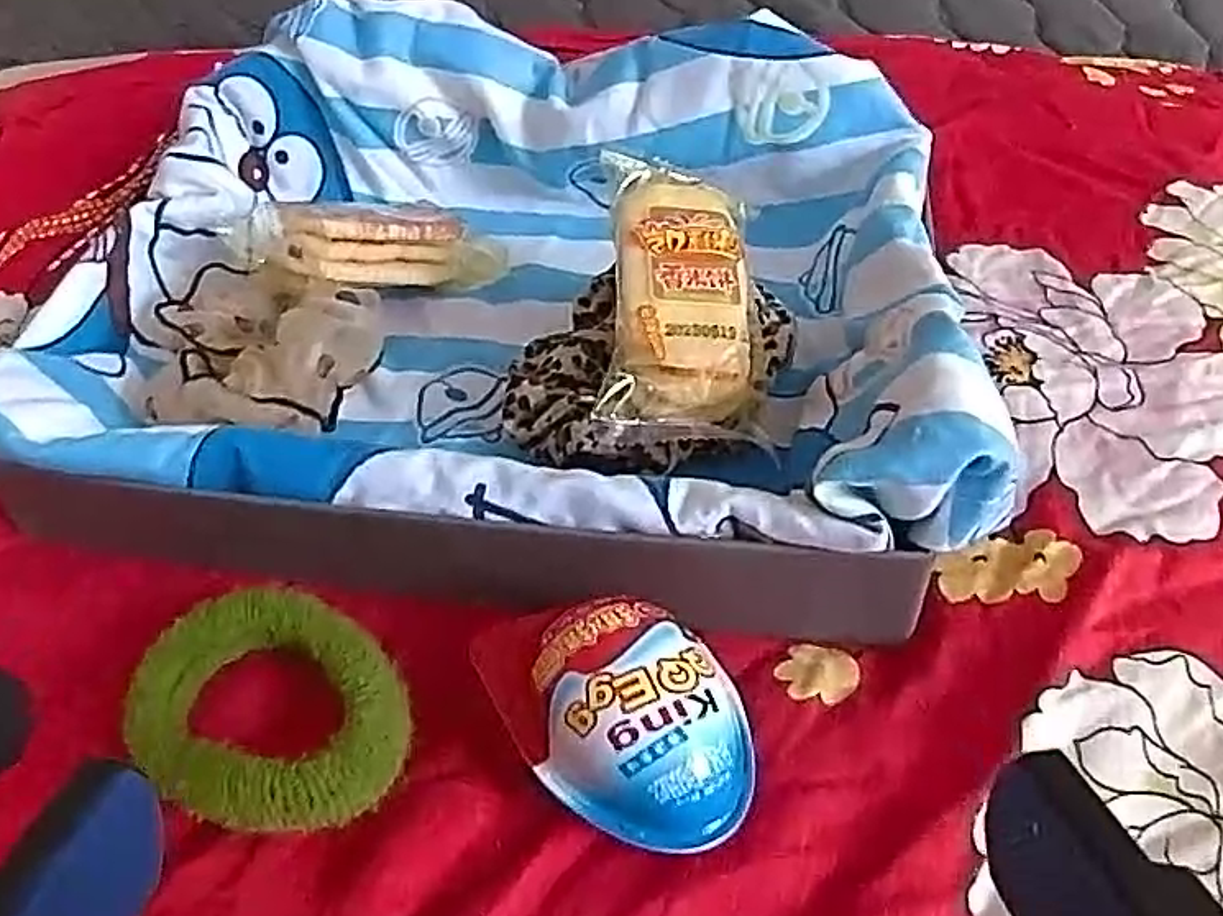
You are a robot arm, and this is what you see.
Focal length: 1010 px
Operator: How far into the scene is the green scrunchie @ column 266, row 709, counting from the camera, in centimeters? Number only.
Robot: 26.4
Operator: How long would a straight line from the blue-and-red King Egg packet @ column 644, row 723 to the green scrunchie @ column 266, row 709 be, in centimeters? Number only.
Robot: 11.3
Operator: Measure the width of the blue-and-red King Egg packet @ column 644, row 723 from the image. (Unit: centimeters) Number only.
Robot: 5.1
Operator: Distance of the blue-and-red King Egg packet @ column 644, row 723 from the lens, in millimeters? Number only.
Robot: 214
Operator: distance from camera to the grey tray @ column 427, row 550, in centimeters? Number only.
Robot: 27.2
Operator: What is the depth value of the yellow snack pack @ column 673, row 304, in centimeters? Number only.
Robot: 28.7
